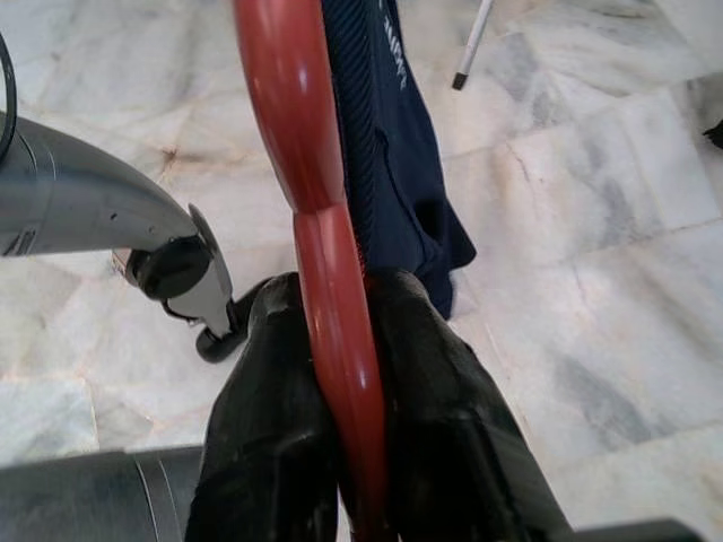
**Question:** Let me know the depth of the surface at [240, 153].
**Answer:** 93.2 centimeters

**Question:** Tell me the distance from the viewpoint to the surface at [704, 86].
**Answer:** 88.2 centimeters

**Question:** Is the surface at [203, 359] in excess of 200 centimeters from the lens?
**Answer:** no

**Question:** So how far is the surface at [704, 86] from the surface at [240, 153]?
**Answer:** 92.9 centimeters

**Question:** From where the camera stands, is the surface at [182, 235] or the surface at [711, 237] closer?
**Answer:** the surface at [182, 235]

**Question:** Find the distance between the surface at [328, 377] and the camera.
**Answer:** 5.8 centimeters

**Question:** Could you estimate how far the surface at [464, 165] is from the camera?
**Answer:** 86.9 centimeters

